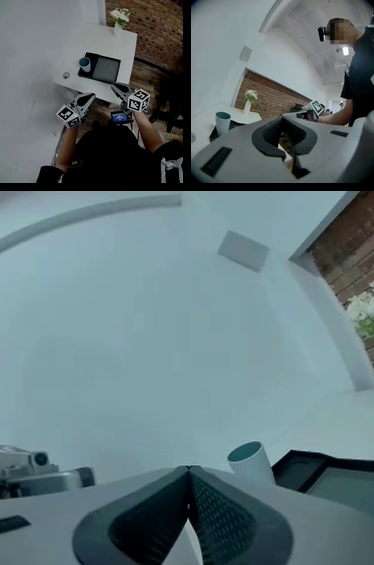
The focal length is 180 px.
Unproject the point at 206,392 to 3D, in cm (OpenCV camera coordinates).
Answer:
(6.8, 5.2, 62.0)

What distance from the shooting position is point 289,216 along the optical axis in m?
0.535

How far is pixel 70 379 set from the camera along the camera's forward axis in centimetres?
54.1

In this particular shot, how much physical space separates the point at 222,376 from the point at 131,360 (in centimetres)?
32.4

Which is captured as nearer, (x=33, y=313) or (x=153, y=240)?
(x=33, y=313)

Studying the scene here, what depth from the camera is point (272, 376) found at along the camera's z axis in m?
0.683

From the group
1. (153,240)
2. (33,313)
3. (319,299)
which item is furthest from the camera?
(153,240)

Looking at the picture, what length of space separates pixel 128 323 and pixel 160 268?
30.0cm

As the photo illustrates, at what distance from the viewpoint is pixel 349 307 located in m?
0.369

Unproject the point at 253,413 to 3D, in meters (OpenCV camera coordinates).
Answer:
(0.245, 0.132, 0.637)

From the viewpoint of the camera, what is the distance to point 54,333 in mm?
557

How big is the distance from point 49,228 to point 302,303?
4.246ft

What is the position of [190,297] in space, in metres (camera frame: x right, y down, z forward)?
(0.016, -0.328, 0.692)

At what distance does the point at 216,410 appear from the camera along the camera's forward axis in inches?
24.15

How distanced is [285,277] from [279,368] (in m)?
0.401

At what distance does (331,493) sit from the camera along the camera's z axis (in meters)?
0.245

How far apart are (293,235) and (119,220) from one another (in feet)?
2.790

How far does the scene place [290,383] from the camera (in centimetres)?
69.4

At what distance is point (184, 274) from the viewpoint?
712 mm

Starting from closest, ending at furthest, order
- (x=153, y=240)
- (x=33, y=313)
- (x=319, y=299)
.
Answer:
(x=33, y=313), (x=319, y=299), (x=153, y=240)

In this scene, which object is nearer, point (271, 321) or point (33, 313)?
point (33, 313)

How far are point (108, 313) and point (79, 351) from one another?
0.558 feet

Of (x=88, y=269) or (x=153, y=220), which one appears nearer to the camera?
(x=88, y=269)
